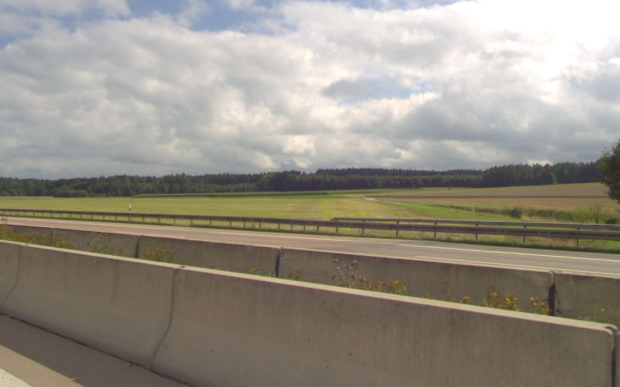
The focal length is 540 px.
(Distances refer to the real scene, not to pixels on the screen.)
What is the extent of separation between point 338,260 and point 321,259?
46cm

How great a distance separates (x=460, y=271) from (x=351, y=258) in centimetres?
371

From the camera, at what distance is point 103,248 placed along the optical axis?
32.6 feet

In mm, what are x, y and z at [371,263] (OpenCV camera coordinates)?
(1548, 1677, 13318)

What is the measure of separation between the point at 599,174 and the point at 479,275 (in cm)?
3710

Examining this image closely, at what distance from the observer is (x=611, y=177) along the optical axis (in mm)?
41235

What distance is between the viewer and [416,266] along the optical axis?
12.6 m

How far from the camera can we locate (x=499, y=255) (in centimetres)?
1635

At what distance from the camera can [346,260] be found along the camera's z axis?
13672 mm

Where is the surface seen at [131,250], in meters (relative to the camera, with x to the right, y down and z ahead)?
(-3.08, 0.96, 9.54)

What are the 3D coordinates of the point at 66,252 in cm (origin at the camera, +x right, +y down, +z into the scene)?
(-432, 102, 982)

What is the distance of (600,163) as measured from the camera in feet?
142

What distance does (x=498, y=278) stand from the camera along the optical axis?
10.7 m

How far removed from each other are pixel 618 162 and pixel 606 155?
1.23 metres

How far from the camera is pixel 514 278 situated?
10707 millimetres

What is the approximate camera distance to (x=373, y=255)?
15631mm
